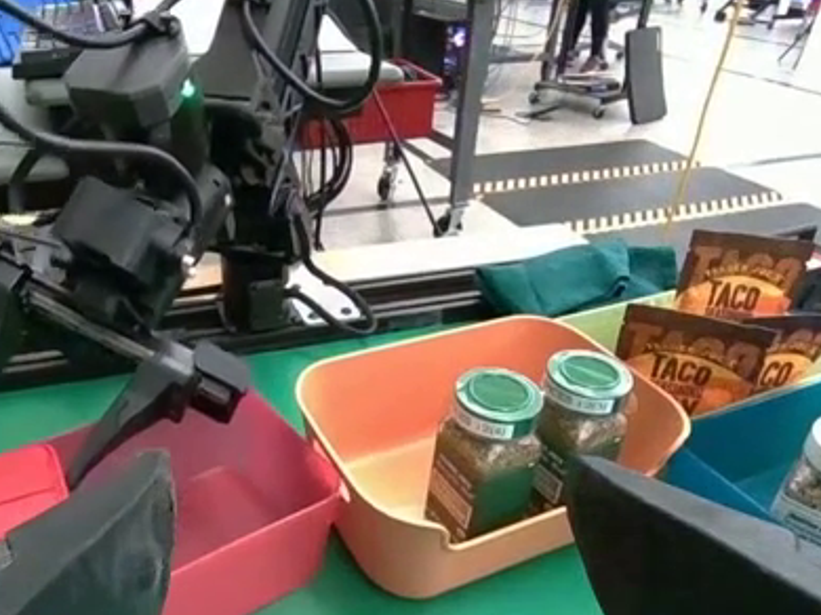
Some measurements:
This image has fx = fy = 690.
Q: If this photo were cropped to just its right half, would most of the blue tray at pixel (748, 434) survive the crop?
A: yes
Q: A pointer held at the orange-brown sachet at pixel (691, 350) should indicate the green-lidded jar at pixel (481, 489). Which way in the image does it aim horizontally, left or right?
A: left
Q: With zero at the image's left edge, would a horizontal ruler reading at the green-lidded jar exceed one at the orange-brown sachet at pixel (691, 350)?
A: no
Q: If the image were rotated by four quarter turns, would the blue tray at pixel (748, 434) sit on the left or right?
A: right
